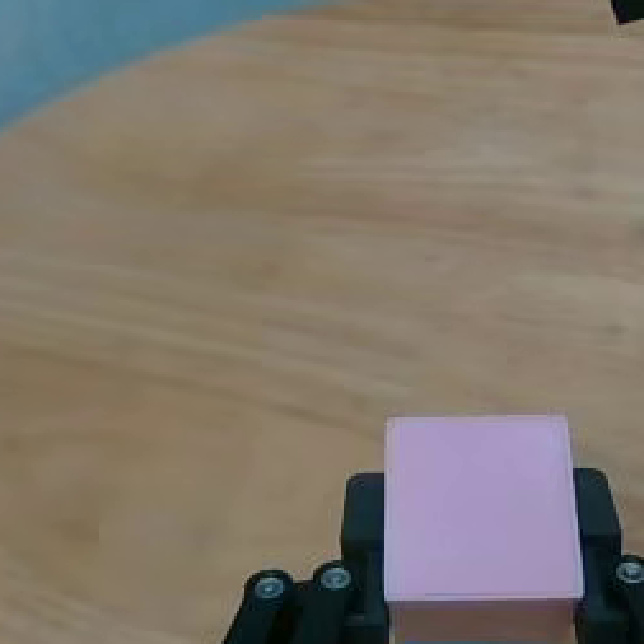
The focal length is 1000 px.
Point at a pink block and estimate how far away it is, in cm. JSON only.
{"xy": [484, 566], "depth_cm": 14.2}
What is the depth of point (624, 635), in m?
0.14
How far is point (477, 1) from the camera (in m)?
0.45
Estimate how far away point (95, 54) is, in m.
0.51
